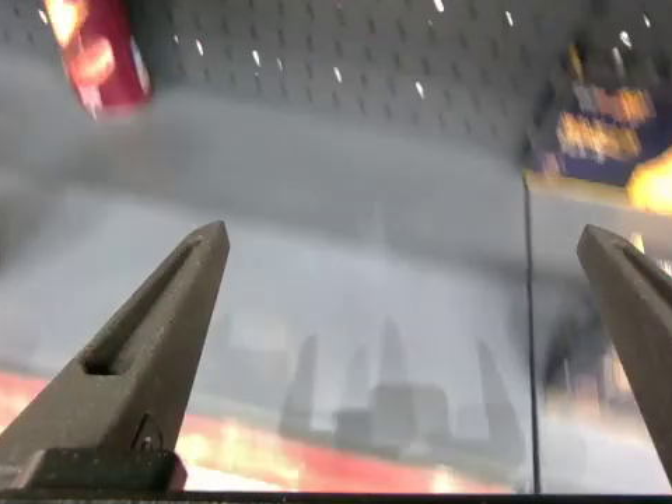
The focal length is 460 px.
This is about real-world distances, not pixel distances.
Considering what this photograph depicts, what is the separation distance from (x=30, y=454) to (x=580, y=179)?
418mm

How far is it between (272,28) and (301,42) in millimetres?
27

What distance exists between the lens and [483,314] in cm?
30.4

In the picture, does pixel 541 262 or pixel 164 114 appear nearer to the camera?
pixel 541 262

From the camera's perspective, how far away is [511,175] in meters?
0.392

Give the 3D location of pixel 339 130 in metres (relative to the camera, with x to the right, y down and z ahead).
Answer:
(0.004, -0.110, 0.416)

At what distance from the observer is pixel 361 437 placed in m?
0.252

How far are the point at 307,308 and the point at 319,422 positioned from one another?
75 mm

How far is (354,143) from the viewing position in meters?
0.407

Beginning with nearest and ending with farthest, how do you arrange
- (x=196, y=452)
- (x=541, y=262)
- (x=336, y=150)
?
(x=196, y=452) < (x=541, y=262) < (x=336, y=150)

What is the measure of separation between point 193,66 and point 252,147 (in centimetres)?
11.2

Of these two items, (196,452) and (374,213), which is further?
(374,213)

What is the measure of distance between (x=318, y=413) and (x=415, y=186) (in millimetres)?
202

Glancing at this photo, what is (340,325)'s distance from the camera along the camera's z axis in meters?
0.295

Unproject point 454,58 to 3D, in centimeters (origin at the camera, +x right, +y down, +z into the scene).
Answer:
(10.1, -16.5, 37.9)

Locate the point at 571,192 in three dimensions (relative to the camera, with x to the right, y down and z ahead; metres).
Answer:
(0.207, -0.052, 0.383)

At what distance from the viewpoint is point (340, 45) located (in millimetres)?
396

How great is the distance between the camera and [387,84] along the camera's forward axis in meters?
0.407

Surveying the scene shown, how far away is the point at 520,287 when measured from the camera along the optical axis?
319 mm

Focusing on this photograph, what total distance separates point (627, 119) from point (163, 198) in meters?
0.363

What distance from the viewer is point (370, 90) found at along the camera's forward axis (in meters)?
0.413

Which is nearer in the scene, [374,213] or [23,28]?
[374,213]

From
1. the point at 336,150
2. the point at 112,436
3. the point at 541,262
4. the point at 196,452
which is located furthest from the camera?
the point at 336,150
